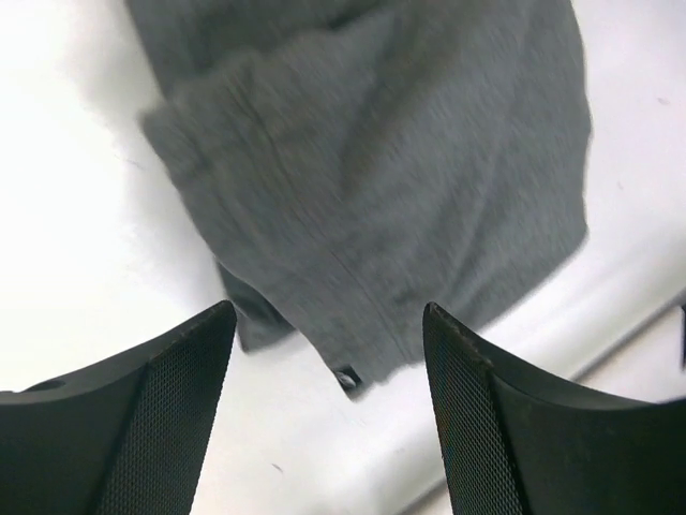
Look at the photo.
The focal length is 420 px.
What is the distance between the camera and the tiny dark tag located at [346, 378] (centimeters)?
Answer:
25.0 centimeters.
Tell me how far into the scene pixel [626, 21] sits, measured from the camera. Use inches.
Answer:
11.6 inches.
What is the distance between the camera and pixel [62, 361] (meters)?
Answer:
0.239 meters.
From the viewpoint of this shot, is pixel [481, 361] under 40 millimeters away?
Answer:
No.
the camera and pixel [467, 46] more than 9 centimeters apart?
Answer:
Yes.
